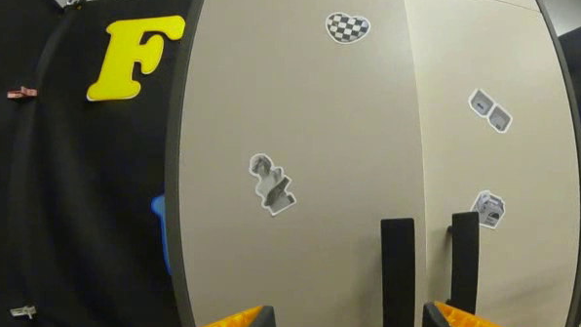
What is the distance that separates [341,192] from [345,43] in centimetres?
18.1

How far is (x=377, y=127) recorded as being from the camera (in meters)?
0.295

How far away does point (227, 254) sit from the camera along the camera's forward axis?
11.68 inches

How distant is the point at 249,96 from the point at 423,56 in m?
0.200

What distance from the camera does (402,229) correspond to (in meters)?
0.258

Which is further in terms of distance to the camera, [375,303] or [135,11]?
[135,11]

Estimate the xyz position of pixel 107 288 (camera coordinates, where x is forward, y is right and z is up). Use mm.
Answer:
(706, -537, -386)

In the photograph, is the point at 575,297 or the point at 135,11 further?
the point at 135,11

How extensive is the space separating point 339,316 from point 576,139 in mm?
388

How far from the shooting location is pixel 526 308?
260 mm

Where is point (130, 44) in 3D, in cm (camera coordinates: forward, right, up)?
(83.1, -52.7, 41.6)

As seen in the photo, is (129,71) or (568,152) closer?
(568,152)

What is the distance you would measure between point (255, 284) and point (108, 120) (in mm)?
750

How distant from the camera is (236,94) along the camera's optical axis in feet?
1.034

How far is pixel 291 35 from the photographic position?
31.9 cm

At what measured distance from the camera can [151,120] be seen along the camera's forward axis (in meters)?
0.818

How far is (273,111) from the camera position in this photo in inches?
12.15
